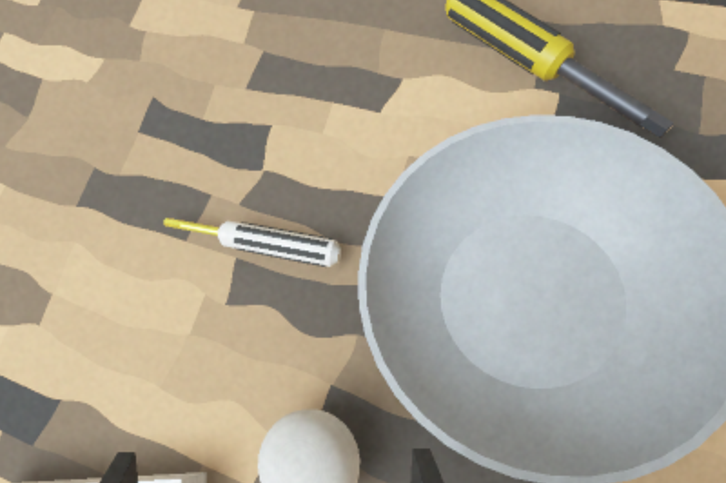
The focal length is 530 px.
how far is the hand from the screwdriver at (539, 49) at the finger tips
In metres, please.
Around 0.211 metres
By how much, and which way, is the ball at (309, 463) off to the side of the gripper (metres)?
0.010 metres to the right
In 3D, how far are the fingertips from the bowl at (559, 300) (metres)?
Around 0.140 metres
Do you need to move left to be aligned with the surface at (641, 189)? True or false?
False
